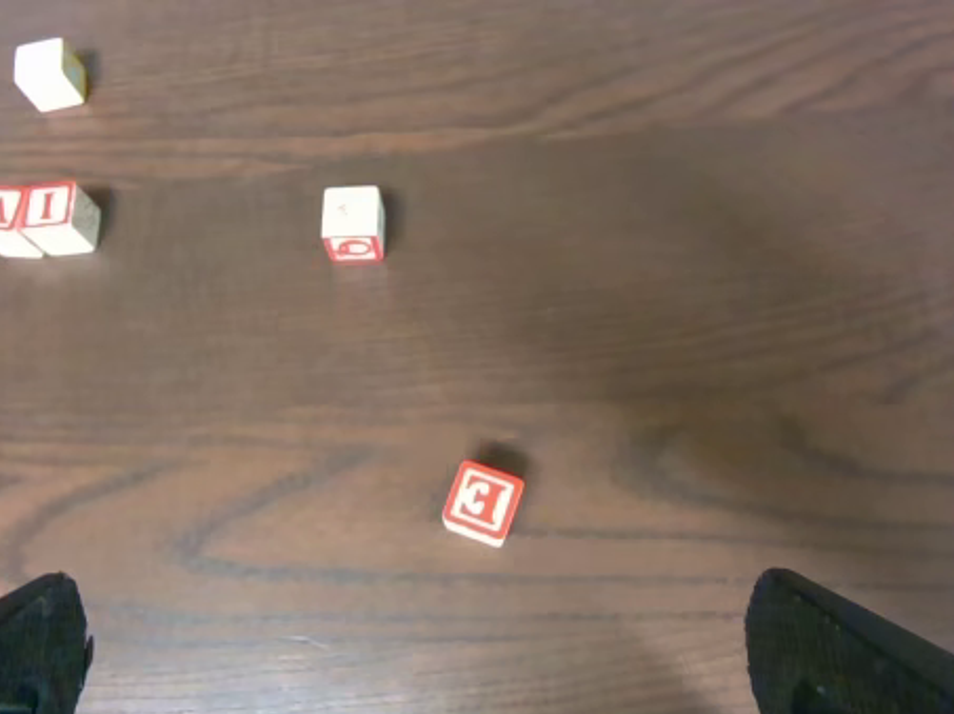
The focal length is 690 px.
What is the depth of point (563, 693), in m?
0.310
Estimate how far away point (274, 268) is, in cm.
39.6
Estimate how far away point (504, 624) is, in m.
0.322
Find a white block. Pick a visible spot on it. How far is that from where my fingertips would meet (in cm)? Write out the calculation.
Where the fingertips would meet: at (405, 627), depth ≈ 9.5 cm
White block: at (49, 72), depth ≈ 42.7 cm
Ahead = object depth - fingertip depth = 42.7 - 9.5 = 33.2 cm
Right of the fingertips ≈ -22.5 cm
Down from the fingertips ≈ -22.6 cm
Straight-line distance = √(ahead² + right² + down²) = √(33.2² + (-22.5)² + (-22.6)²) = 46.0 cm
